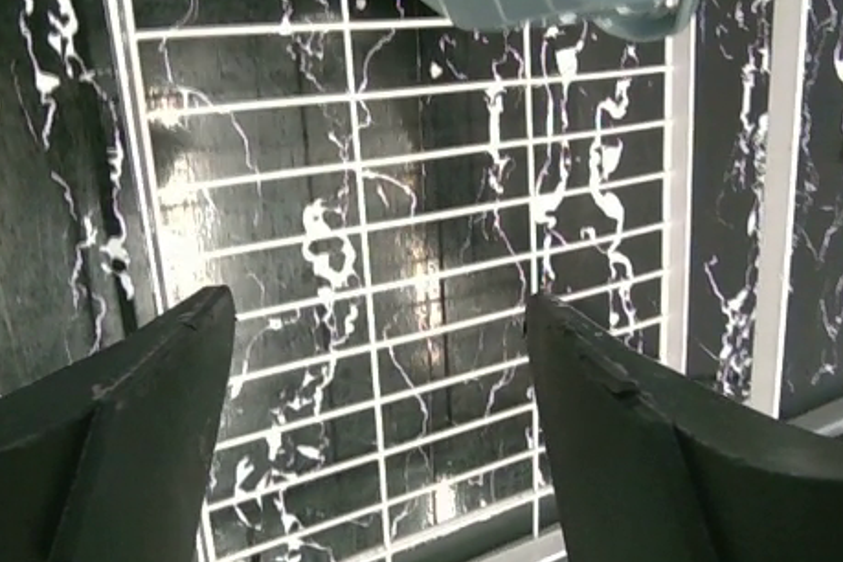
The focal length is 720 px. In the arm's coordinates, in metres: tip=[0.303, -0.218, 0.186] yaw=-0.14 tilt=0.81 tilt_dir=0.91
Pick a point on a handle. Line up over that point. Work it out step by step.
Handle: at (640, 24)
Where the gripper would land: (193, 186)
Gap right in the picture: about 0.154 m
Gap up in the picture: about 0.068 m
Picture right, in the arm's axes = (cos(yaw), sin(yaw)) = (cos(-0.14), sin(-0.14)) = (0.990, -0.140)
Picture up, in the arm's axes = (-sin(yaw), cos(yaw)) = (0.140, 0.990)
Move = gap right * picture right + gap up * picture up = 0.154 * (0.990, -0.140) + 0.068 * (0.140, 0.990) = (0.162, 0.046) m
Target = tip + move = (0.303, -0.218) + (0.162, 0.046) = (0.465, -0.172) m
Length of the move = sqrt(0.162^2 + 0.046^2) = 0.168 m
Lined up before moving (within 0.02 m)? 0.168 >= 0.02, so no
